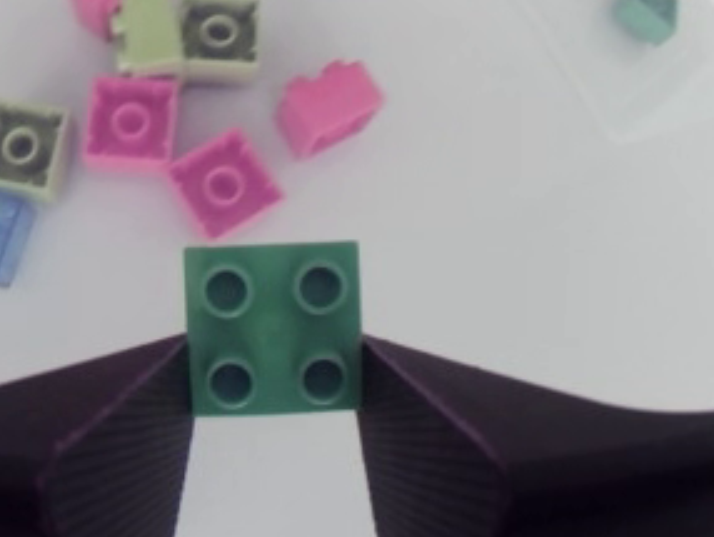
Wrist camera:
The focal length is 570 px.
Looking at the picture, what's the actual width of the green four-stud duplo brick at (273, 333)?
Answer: 3.0 centimetres.
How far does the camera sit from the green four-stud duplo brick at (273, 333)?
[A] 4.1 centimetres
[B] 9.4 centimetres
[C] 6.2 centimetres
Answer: [B]
